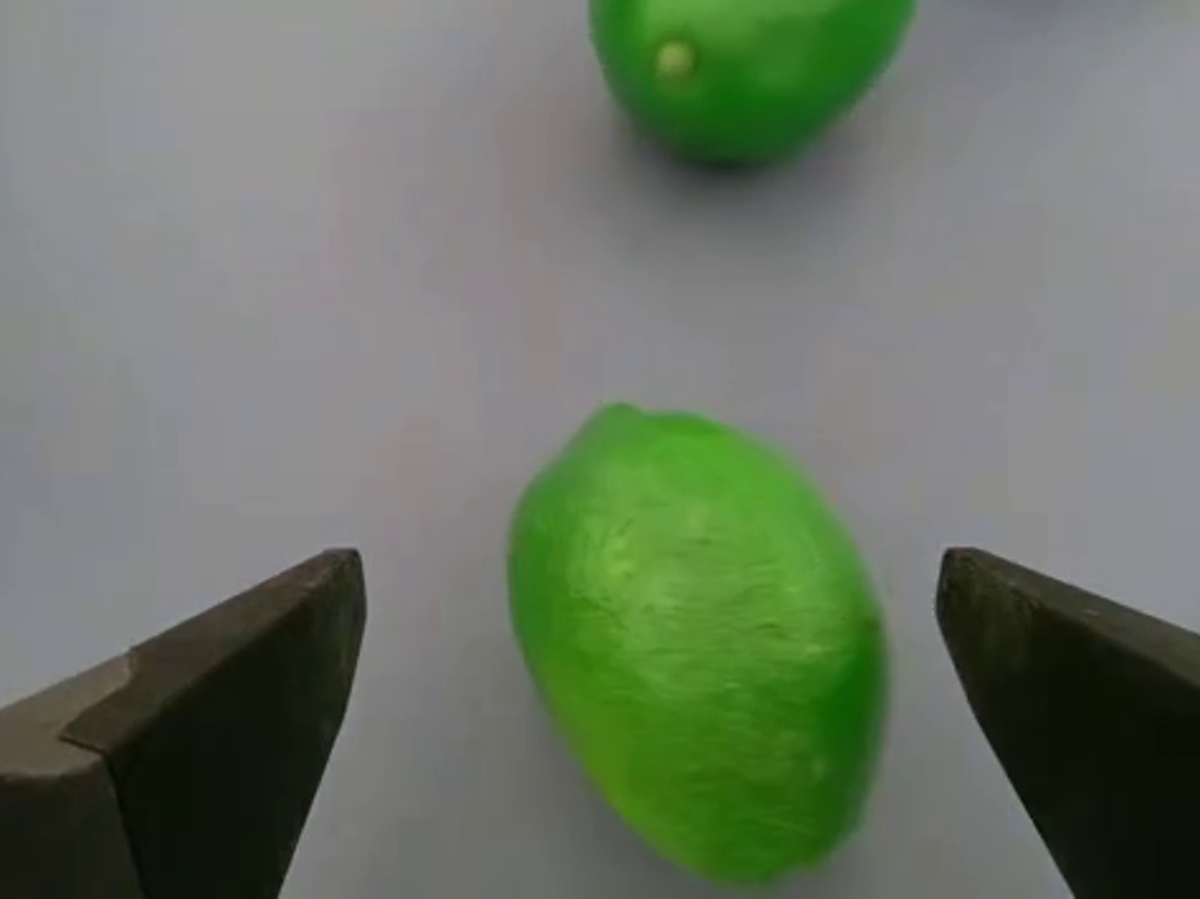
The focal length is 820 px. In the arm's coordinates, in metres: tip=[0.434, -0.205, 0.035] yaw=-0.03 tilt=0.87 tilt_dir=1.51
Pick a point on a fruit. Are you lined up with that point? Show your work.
Fruit: at (694, 609)
Where the gripper would land if lowered straight down: (644, 593)
Offset right in the picture ~ 0.006 m
Offset up in the picture ~ -0.005 m
Picture right, in the arm's axes = (cos(yaw), sin(yaw)) = (cos(-0.03), sin(-0.03)) = (1.000, -0.030)
Picture up, in the arm's axes = (-sin(yaw), cos(yaw)) = (0.030, 1.000)
Move = offset right * picture right + offset up * picture up = 0.006 * (1.000, -0.030) + (-0.005) * (0.030, 1.000) = (0.006, -0.005) m
New position = tip + move = (0.434, -0.205) + (0.006, -0.005) = (0.440, -0.210) m
Distance to move = sqrt(0.006**2 + (-0.005)**2) = 0.008 m
Lined up (within 0.02 m)? 0.008 < 0.02, so yes
